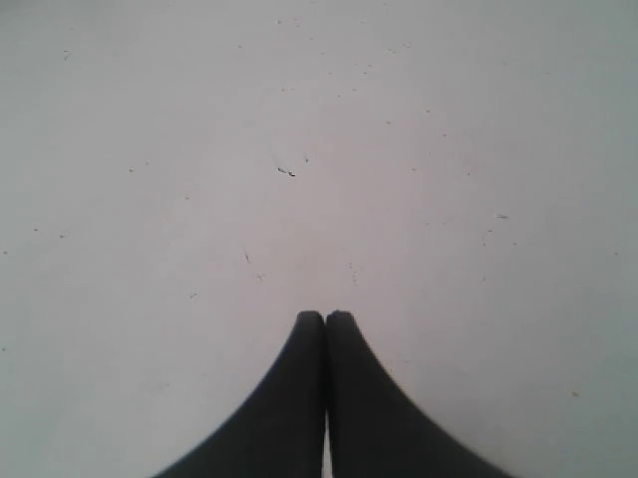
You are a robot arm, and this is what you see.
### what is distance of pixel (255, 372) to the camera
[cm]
22.9 centimeters.

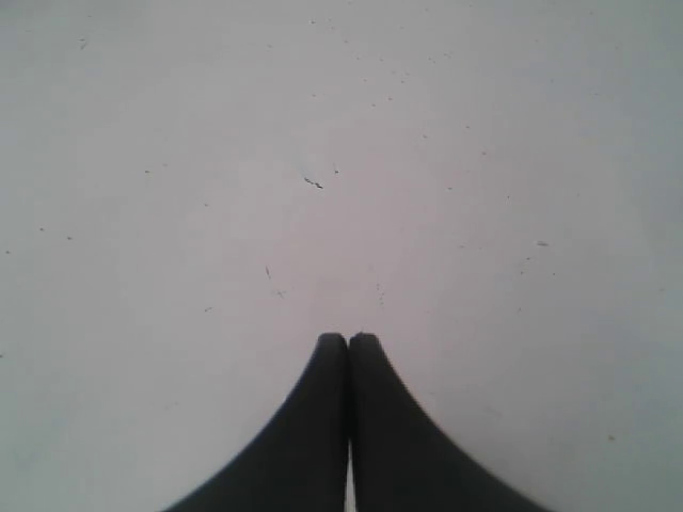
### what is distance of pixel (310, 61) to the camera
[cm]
41.5 centimeters.

